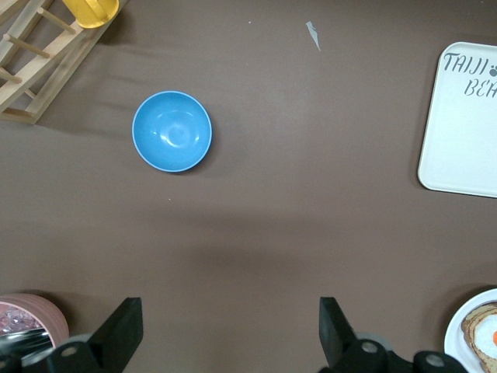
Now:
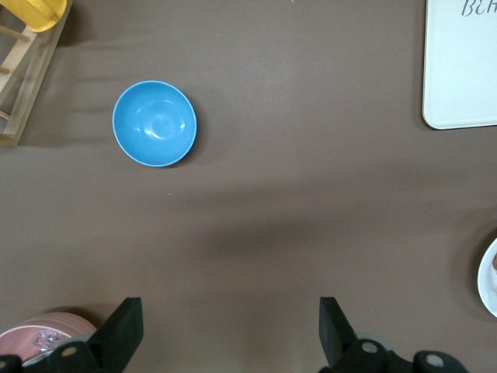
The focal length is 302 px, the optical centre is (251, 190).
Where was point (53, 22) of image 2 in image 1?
[101, 22]
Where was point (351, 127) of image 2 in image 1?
[351, 172]
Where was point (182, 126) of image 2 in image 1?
[197, 138]
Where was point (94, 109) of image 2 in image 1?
[117, 106]
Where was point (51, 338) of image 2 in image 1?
[16, 320]
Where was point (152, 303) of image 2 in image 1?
hidden
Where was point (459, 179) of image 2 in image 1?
[441, 239]
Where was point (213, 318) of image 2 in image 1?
[185, 329]
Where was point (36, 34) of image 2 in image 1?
[83, 29]
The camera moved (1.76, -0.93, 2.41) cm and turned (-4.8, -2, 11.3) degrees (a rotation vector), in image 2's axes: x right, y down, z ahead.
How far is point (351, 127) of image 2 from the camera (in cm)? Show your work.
In image 1: (351, 172)
Lens distortion: small
Corrected for the turn = (351, 172) rotated by (4.8, 2, -11.3) degrees = (356, 125)
Parallax in x = 356 − 351 = 5 px, too small to triangulate
Depth ≈ 52.7 cm
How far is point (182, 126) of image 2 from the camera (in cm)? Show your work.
In image 1: (197, 138)
Lens distortion: small
Corrected for the turn = (197, 138) rotated by (4.8, 2, -11.3) degrees = (195, 123)
Parallax in x = 195 − 182 = 13 px
Pixels from centre = 195 − 251 = -56 px
Depth = (focal length × move right − pixels from centre × move ahead) ÷ parallax = (302 × 1.76 − (-56) × 2.41) ÷ 13 = (531.52 − (-134.96)) ÷ 13 = 666.48 ÷ 13 = 51.3 cm
